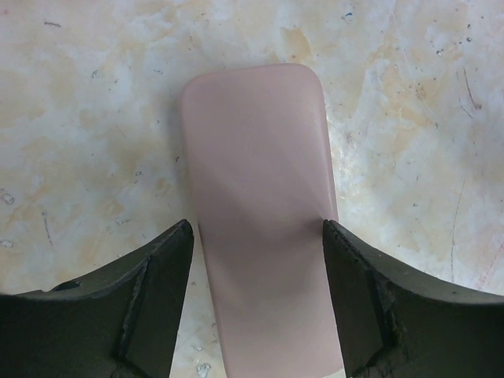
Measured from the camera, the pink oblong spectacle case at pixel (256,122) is 5.6 inches away.
